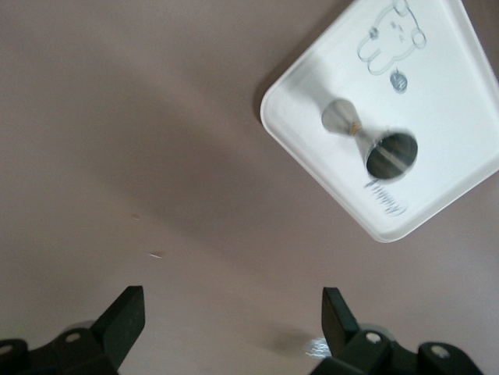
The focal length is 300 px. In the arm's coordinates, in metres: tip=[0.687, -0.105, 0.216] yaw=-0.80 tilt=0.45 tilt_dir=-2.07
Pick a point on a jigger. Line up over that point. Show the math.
Jigger: pixel (388, 152)
Going straight down, the gripper lands at: (215, 152)
Error right in the image: about 0.142 m
Error up in the image: about 0.036 m
Image right, in the arm's axes = (cos(yaw), sin(yaw)) = (cos(-0.80), sin(-0.80)) = (0.697, -0.717)
Image up, in the arm's axes = (-sin(yaw), cos(yaw)) = (0.717, 0.697)
Move = error right * image right + error up * image up = 0.142 * (0.697, -0.717) + 0.036 * (0.717, 0.697) = (0.125, -0.077) m
Target = tip + move = (0.687, -0.105) + (0.125, -0.077) = (0.812, -0.182) m
Length of the move = sqrt(0.125^2 + (-0.077)^2) = 0.147 m
Lined up before the move (within 0.02 m)? 0.147 >= 0.02, so no
